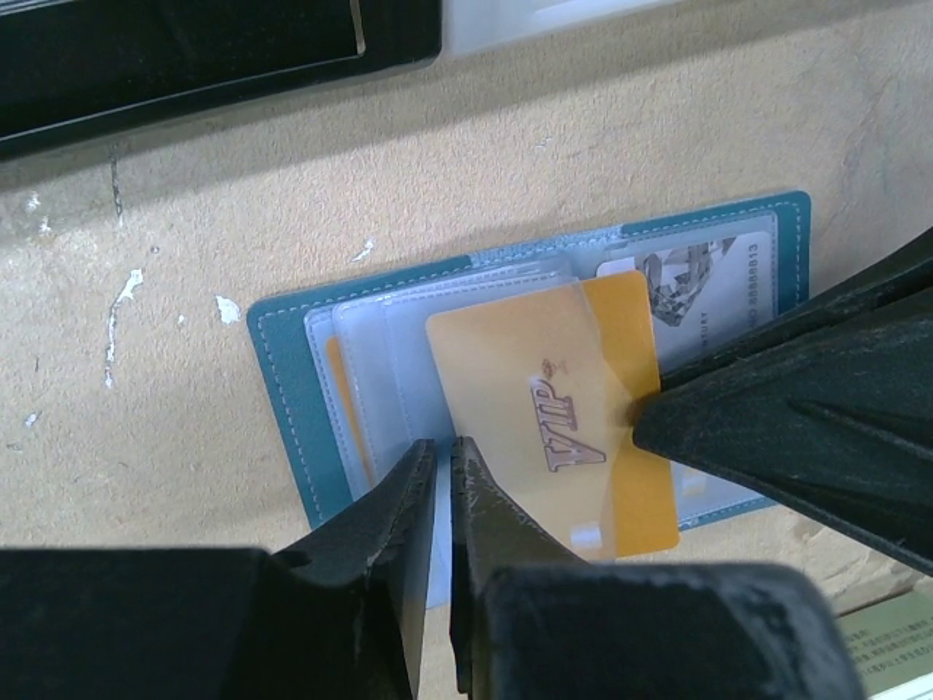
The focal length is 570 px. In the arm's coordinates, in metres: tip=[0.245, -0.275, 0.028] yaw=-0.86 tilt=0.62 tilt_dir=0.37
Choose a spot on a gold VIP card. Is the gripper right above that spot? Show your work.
Gold VIP card: at (554, 423)
Spot straight below the gripper: (432, 428)
Gap right in the image ~ 0.029 m
Gap up in the image ~ 0.006 m
Image right, in the arm's axes = (cos(yaw), sin(yaw)) = (cos(-0.86), sin(-0.86)) = (0.652, -0.758)
Image up, in the arm's axes = (-sin(yaw), cos(yaw)) = (0.758, 0.652)
Move = gap right * image right + gap up * image up = 0.029 * (0.652, -0.758) + 0.006 * (0.758, 0.652) = (0.023, -0.018) m
New position = tip + move = (0.245, -0.275) + (0.023, -0.018) = (0.268, -0.293) m
Length of the move = sqrt(0.023**2 + (-0.018)**2) = 0.029 m
Lined up (within 0.02 m)? 0.029 >= 0.02, so no
